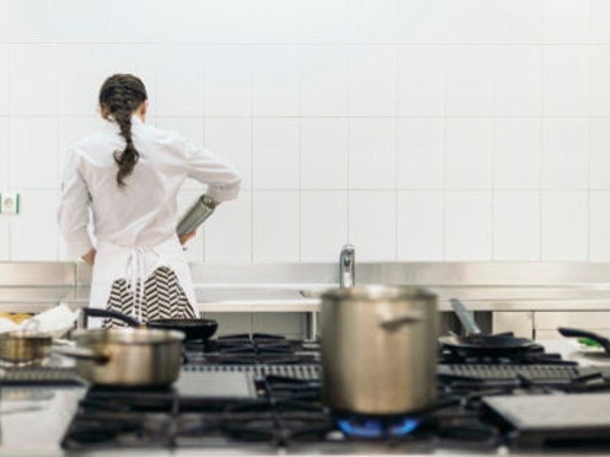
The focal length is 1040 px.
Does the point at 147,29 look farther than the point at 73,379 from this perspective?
Yes

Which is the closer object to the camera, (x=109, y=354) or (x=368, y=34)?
(x=109, y=354)

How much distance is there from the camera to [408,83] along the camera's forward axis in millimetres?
4333

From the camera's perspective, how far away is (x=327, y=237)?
14.2ft

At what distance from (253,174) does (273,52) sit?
0.51 metres

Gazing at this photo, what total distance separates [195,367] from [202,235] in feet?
8.10

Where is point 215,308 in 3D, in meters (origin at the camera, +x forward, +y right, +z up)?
(3.60, -0.31, -0.28)

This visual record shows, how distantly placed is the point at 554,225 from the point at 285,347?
258 cm

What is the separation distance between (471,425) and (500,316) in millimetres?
2445

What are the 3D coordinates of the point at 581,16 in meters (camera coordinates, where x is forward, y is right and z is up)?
(4.41, 1.15, 0.88)

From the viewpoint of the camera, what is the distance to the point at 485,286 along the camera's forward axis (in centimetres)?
435

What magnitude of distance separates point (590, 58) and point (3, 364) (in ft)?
10.6

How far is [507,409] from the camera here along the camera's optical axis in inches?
54.1

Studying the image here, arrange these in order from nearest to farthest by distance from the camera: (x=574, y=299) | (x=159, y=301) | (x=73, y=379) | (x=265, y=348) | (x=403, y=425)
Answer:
(x=403, y=425), (x=73, y=379), (x=265, y=348), (x=159, y=301), (x=574, y=299)

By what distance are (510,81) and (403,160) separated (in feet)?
1.82

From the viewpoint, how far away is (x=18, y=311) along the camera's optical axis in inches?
139

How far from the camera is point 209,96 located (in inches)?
167

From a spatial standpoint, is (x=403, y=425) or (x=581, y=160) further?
(x=581, y=160)

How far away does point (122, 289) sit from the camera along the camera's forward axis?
317cm

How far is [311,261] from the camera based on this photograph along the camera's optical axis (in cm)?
430

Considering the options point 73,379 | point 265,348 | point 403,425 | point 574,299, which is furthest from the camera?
point 574,299

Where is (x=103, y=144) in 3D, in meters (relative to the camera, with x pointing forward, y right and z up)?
(3.09, -0.60, 0.25)

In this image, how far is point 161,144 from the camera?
3150mm
